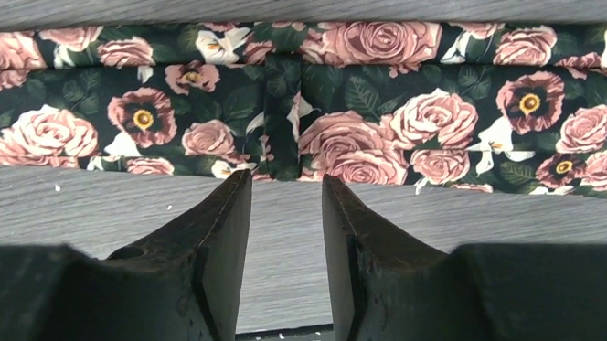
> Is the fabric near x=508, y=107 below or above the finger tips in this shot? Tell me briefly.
The fabric near x=508, y=107 appears above the finger tips in the shot.
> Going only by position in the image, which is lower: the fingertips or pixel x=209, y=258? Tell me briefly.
In the image, pixel x=209, y=258 appears lower than the fingertips.
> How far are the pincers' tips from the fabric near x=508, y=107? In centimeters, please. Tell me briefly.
Right now, the fabric near x=508, y=107 is 8.4 cm from the gripper tips.
